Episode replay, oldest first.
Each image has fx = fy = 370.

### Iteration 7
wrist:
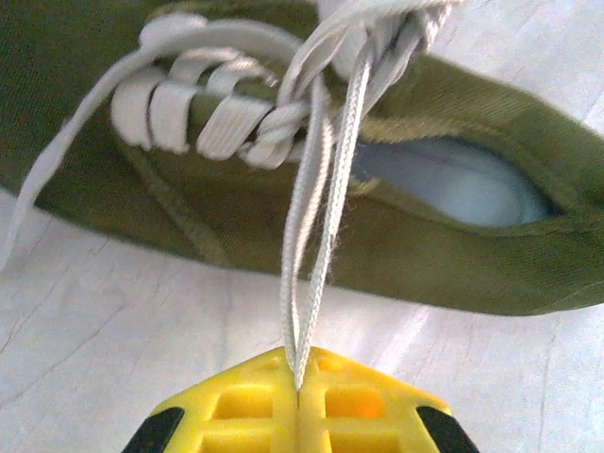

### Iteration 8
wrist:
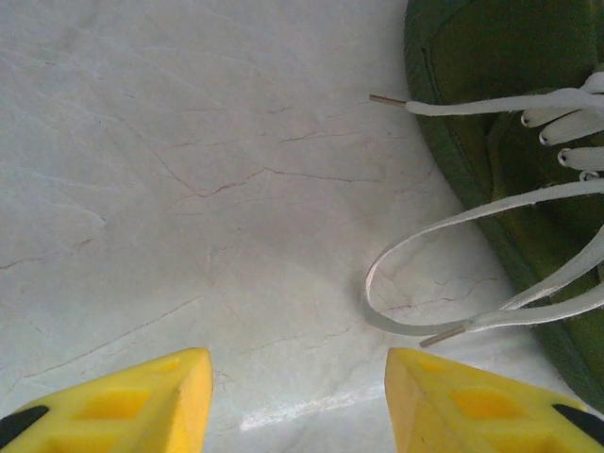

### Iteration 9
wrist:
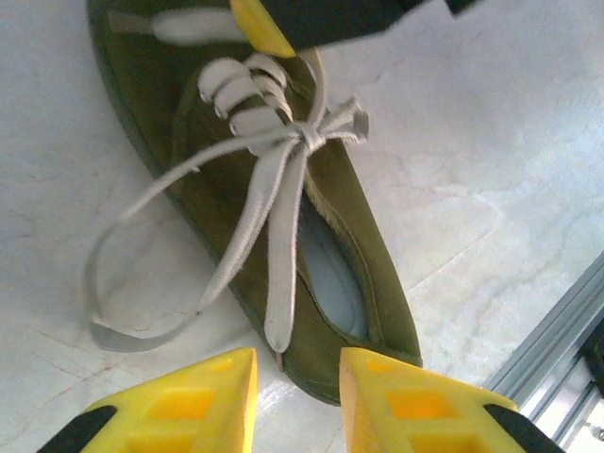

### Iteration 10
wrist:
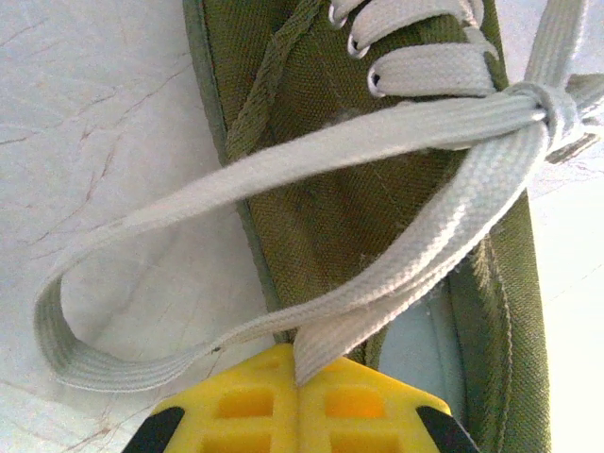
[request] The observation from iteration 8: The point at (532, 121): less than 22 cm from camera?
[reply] Yes.
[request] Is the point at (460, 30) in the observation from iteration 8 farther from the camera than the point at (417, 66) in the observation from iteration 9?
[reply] No.
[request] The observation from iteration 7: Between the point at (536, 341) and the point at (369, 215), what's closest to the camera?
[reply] The point at (369, 215).
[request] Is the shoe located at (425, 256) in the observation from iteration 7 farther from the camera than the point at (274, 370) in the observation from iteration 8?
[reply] No.
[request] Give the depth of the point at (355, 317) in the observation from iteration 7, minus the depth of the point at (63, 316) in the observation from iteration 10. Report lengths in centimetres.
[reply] 5.0 cm.
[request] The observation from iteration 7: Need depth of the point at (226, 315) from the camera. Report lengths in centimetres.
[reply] 15.2 cm.
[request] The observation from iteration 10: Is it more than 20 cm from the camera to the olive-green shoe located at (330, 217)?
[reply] No.
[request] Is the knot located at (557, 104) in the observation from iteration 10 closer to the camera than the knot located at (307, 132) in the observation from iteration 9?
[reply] Yes.
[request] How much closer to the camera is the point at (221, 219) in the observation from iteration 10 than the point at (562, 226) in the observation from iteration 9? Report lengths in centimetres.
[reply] 22.3 cm.
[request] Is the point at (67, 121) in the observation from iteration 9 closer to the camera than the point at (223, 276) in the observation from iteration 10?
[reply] No.
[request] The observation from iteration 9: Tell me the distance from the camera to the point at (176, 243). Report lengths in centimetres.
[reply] 18.6 cm.
